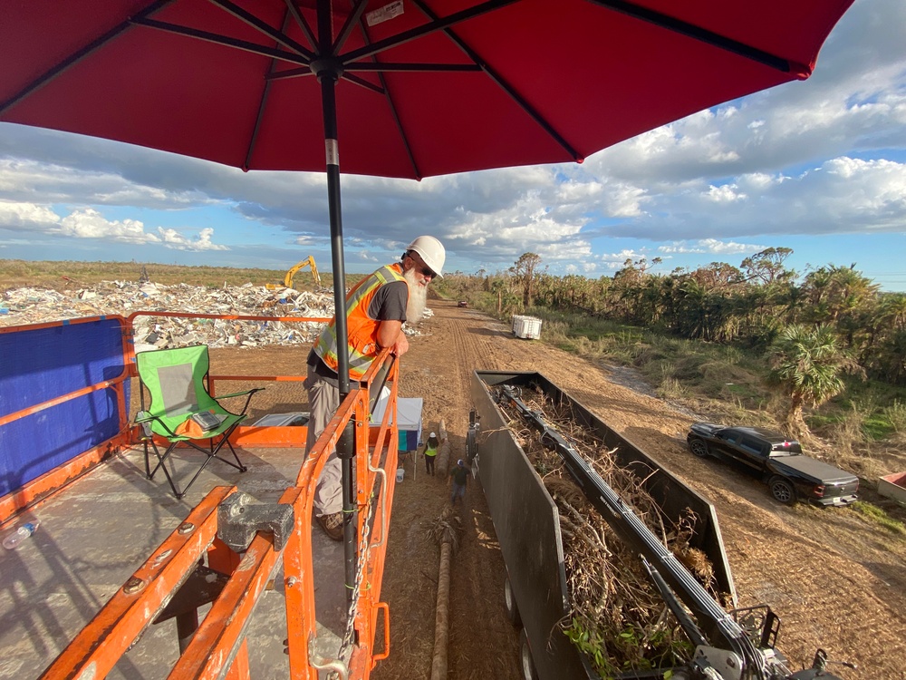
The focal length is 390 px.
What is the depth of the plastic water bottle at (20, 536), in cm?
248.8
